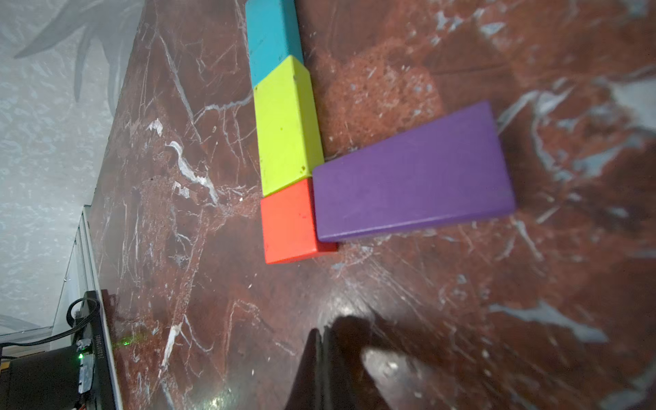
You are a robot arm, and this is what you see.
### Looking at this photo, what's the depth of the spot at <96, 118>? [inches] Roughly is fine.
About 16 inches.

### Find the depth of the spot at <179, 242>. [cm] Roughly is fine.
Close to 19 centimeters.

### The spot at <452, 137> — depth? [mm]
I'd say 66 millimeters.

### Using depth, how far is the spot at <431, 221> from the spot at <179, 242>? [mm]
Roughly 196 millimeters.

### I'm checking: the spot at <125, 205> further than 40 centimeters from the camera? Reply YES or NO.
NO

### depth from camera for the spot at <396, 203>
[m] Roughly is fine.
Depth: 0.07 meters.

